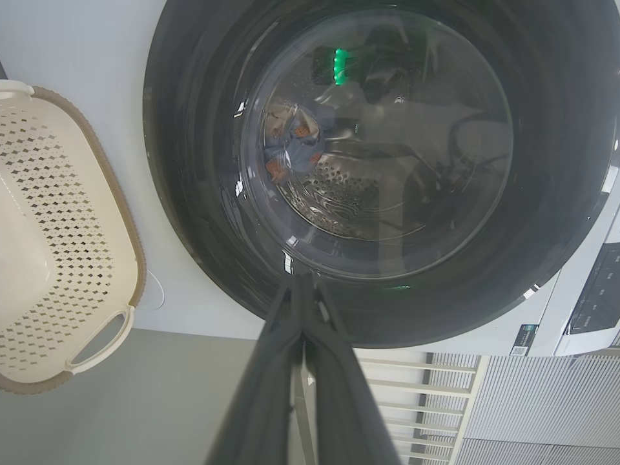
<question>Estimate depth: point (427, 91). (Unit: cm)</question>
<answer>Roughly 31.9 centimetres</answer>
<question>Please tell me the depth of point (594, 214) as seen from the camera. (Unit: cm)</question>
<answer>Roughly 28.9 centimetres</answer>
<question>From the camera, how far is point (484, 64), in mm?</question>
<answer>Roughly 288 millimetres</answer>
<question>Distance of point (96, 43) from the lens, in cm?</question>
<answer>Roughly 33.5 centimetres</answer>
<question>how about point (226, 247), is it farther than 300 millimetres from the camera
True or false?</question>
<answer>True</answer>
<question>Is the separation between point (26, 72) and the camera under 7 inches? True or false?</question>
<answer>False</answer>
